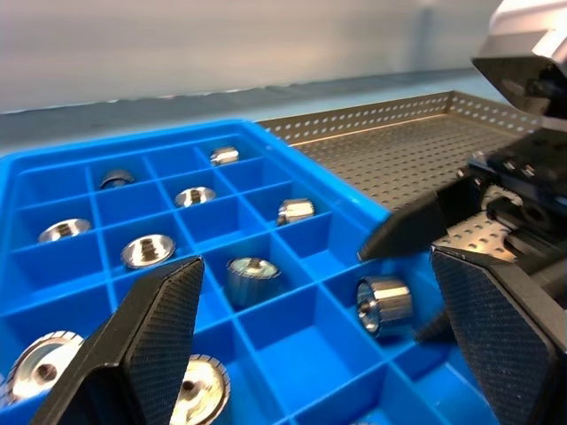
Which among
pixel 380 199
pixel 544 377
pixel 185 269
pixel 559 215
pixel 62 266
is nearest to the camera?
pixel 544 377

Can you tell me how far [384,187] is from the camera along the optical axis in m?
0.379

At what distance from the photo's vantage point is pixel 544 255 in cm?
12.9

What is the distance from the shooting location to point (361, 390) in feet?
0.517

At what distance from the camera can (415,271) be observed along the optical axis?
0.188 meters

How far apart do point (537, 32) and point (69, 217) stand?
0.293m

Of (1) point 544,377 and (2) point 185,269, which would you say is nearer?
(1) point 544,377

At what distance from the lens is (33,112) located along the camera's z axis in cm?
52.1

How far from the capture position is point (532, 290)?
7.1 cm

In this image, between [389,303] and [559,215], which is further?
[389,303]

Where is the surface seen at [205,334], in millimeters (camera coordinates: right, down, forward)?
(-38, 57, 169)

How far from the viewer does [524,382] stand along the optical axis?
0.066 m

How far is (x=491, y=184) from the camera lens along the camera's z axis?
17.4 cm

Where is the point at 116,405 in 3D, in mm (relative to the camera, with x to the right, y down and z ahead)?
(-30, 34, 62)

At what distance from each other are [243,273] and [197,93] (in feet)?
1.755

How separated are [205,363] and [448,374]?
0.127 meters

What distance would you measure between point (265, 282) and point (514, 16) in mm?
169

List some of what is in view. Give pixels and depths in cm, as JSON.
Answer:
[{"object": "tipped roller", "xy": [384, 305], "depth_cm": 18.5}]
